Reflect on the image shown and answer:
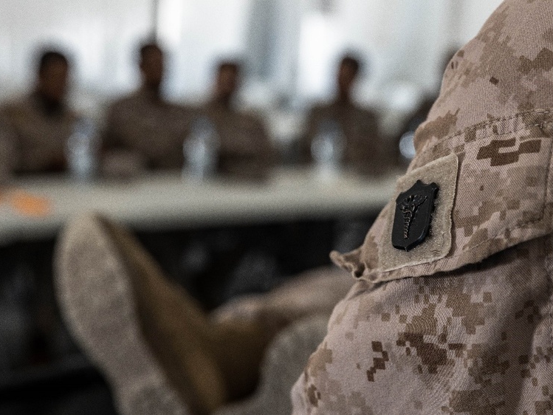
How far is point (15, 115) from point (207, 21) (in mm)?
2241

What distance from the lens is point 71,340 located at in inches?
89.4

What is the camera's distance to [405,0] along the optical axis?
5.52 m

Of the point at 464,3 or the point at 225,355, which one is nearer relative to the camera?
the point at 225,355

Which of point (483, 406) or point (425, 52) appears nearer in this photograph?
point (483, 406)

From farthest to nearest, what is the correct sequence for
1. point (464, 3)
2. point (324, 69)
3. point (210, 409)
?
1. point (324, 69)
2. point (464, 3)
3. point (210, 409)

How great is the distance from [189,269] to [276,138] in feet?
7.59

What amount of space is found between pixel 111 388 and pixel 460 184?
1299mm

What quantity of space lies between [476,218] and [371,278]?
0.08 meters

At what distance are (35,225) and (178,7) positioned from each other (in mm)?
2963

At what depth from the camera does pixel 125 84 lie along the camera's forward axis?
4520 millimetres

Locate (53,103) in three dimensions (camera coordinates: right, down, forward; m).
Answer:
(-0.82, -0.38, 2.82)

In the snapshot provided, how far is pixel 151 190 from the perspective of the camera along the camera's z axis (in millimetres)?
2487

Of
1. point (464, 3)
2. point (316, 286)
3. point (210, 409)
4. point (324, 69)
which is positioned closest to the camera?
point (210, 409)

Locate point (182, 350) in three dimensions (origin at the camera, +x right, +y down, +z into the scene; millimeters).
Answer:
(-126, 191, 1033)

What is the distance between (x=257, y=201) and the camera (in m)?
2.53

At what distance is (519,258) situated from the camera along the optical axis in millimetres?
464

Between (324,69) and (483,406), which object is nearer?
(483,406)

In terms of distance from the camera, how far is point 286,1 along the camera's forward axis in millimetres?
5173

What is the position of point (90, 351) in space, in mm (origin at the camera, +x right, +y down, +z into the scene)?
(-255, 197, 1056)

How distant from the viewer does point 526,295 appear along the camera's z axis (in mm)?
461

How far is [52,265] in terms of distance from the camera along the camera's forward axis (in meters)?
2.19

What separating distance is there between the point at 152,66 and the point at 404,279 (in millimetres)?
2830
